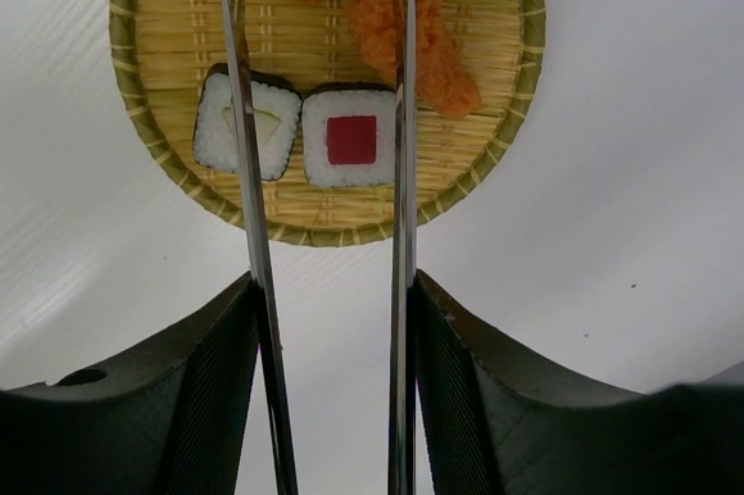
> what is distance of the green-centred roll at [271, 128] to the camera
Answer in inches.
Roughly 8.2 in
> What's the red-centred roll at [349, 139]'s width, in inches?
Roughly 1.5 in
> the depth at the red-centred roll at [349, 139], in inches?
Roughly 8.4 in
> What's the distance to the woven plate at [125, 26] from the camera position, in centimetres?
Roughly 19.6 cm
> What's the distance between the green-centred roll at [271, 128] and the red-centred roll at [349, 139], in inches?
Roughly 1.3 in
